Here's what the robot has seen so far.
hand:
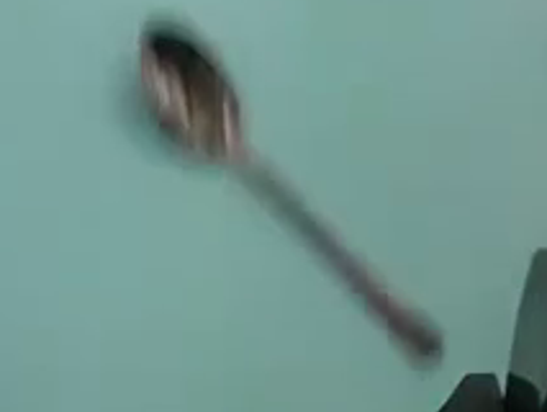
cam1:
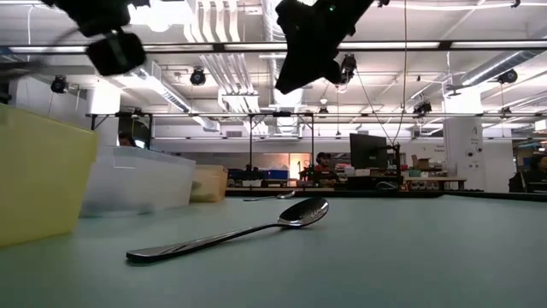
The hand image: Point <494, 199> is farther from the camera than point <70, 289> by 110 mm.
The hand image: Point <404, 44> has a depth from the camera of 411 mm.
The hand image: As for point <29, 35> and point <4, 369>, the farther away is point <29, 35>.
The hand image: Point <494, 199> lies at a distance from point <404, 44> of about 88 mm.
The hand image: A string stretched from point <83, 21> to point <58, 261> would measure 96 mm.
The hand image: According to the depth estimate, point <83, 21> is 332 mm from the camera.
